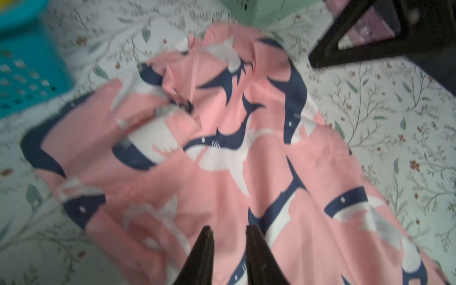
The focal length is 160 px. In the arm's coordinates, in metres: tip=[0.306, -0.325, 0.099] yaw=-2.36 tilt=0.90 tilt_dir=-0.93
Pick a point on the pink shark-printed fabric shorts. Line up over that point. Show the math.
Pink shark-printed fabric shorts: pixel (201, 141)
Spot straight below the gripper: (216, 226)
Error right in the image ~ -0.019 m
Error up in the image ~ 0.085 m
Image right, in the arm's axes = (cos(yaw), sin(yaw)) = (cos(-2.36), sin(-2.36)) = (-0.710, -0.704)
Image up, in the arm's axes = (-sin(yaw), cos(yaw)) = (0.704, -0.710)
Move = error right * image right + error up * image up = -0.019 * (-0.710, -0.704) + 0.085 * (0.704, -0.710) = (0.073, -0.047) m
Goal = tip + move = (0.306, -0.325) + (0.073, -0.047) = (0.379, -0.372) m
Distance to move = sqrt(0.073**2 + (-0.047)**2) = 0.087 m
Lined up to begin with (within 0.02 m)? 0.087 >= 0.02, so no
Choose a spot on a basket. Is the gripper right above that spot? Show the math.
Basket: pixel (257, 13)
Spot straight below the gripper: (216, 226)
Error right in the image ~ 0.066 m
Error up in the image ~ 0.323 m
Image right, in the arm's axes = (cos(yaw), sin(yaw)) = (cos(-2.36), sin(-2.36)) = (-0.710, -0.704)
Image up, in the arm's axes = (-sin(yaw), cos(yaw)) = (0.704, -0.710)
Move = error right * image right + error up * image up = 0.066 * (-0.710, -0.704) + 0.323 * (0.704, -0.710) = (0.181, -0.276) m
Goal = tip + move = (0.306, -0.325) + (0.181, -0.276) = (0.487, -0.601) m
Distance to move = sqrt(0.181**2 + (-0.276)**2) = 0.330 m
Lined up (within 0.02 m)? 0.330 >= 0.02, so no
